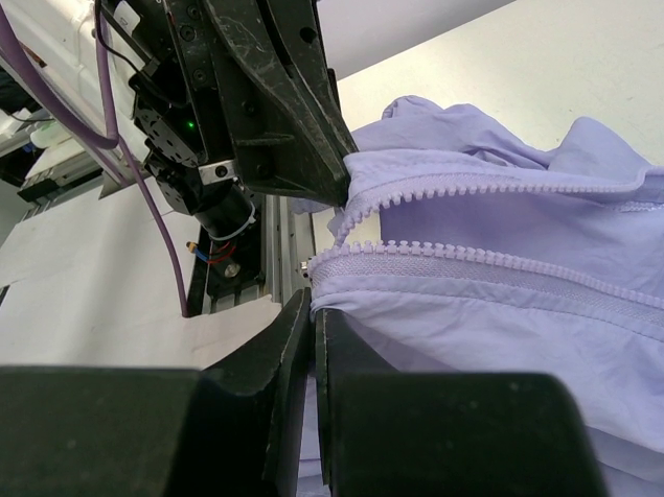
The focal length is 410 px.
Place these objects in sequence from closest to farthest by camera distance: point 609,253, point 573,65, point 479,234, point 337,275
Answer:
1. point 337,275
2. point 479,234
3. point 609,253
4. point 573,65

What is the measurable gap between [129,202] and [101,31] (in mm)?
467

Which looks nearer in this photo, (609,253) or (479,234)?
(479,234)

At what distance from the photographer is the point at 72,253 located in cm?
66.9

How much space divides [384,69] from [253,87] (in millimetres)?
519

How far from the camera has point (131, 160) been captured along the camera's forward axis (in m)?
0.418

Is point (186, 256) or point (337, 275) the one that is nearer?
point (337, 275)

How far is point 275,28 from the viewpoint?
0.171 m

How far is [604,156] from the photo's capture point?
282 mm

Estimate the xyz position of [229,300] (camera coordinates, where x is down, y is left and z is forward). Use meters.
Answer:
(0.056, 0.111, 0.442)

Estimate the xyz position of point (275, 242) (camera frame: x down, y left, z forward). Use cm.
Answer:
(-0.7, 6.6, 48.0)

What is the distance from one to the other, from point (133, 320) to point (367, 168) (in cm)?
43.9

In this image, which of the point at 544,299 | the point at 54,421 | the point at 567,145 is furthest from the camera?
the point at 567,145

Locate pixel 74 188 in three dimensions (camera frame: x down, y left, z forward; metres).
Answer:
(-0.128, 0.549, 0.869)

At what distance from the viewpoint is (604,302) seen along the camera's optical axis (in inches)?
6.46

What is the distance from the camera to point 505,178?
0.162 metres

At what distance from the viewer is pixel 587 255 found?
22.3 cm

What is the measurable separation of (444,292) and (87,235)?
71.2cm

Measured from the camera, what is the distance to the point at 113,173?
0.752 metres

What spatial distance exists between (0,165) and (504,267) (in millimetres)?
1478

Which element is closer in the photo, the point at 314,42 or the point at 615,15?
the point at 314,42

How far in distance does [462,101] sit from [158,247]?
447 mm

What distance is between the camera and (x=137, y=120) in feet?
1.099
